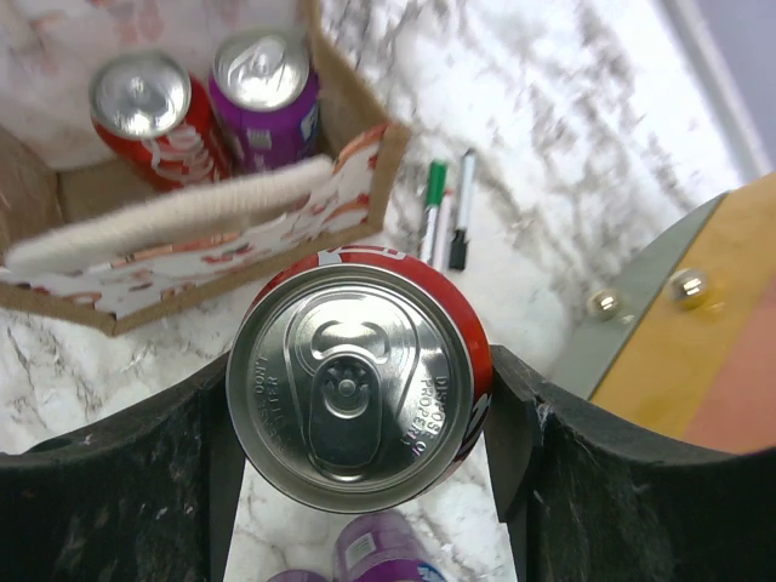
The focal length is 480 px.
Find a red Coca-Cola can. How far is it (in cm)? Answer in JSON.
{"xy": [152, 114], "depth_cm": 25.8}
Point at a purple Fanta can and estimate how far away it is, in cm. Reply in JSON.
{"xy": [378, 548], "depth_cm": 27.4}
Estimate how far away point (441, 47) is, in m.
0.42
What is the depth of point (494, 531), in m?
0.36
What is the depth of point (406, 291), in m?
0.10
